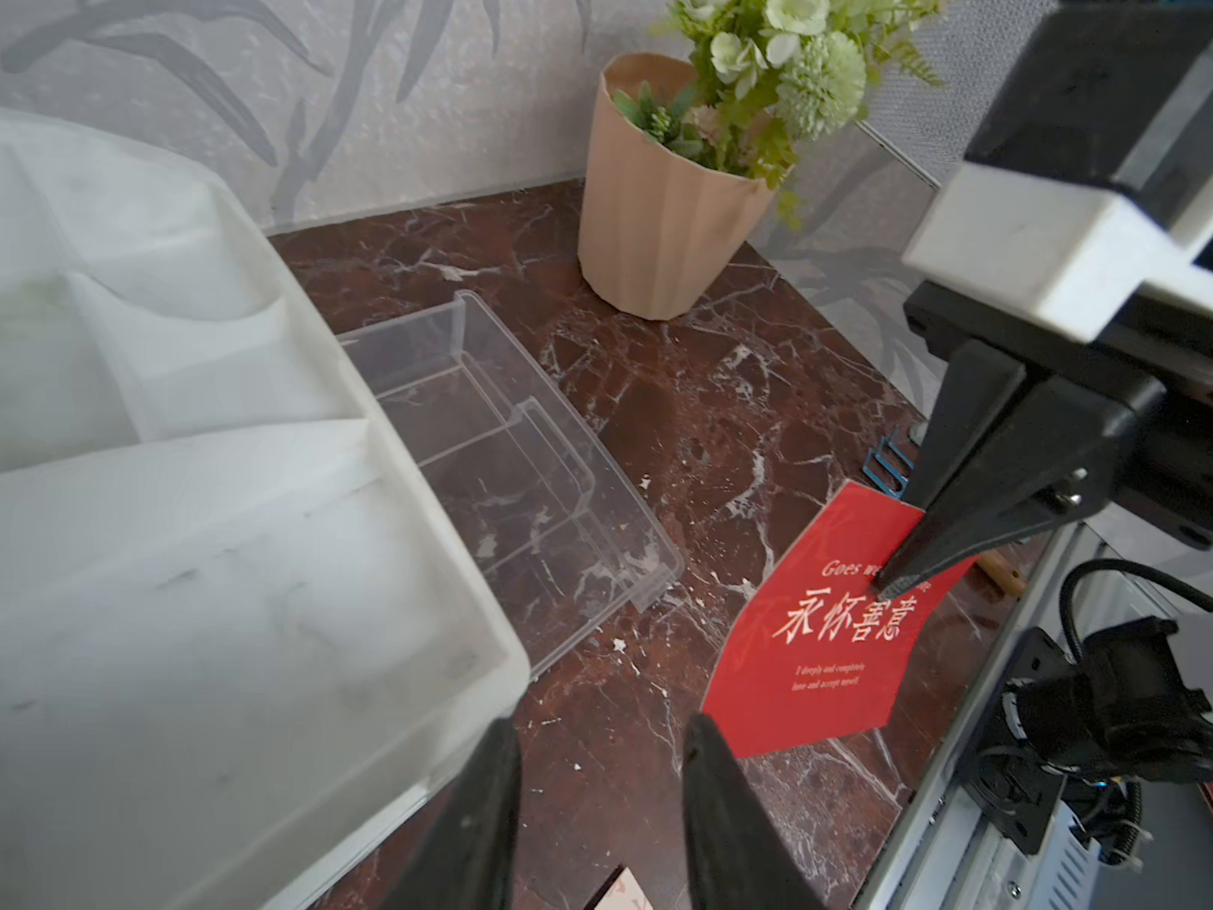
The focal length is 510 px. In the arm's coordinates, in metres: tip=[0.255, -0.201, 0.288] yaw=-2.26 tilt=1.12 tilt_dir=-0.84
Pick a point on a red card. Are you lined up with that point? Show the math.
Red card: pixel (819, 646)
Where the gripper would land, going straight down: (471, 817)
Offset right in the image ≈ 0.092 m
Offset up in the image ≈ 0.037 m
Image right, in the arm's axes = (cos(yaw), sin(yaw)) = (cos(-2.26), sin(-2.26)) = (-0.636, -0.772)
Image up, in the arm's axes = (-sin(yaw), cos(yaw)) = (0.772, -0.636)
Move = offset right × image right + offset up × image up = 0.092 × (-0.636, -0.772) + 0.037 × (0.772, -0.636) = (-0.030, -0.095) m
Target = tip + move = (0.255, -0.201) + (-0.030, -0.095) = (0.225, -0.296) m
Length of the move = √((-0.030)² + (-0.095)²) = 0.100 m
Lined up (within 0.02 m)? 0.100 ≥ 0.02, so no
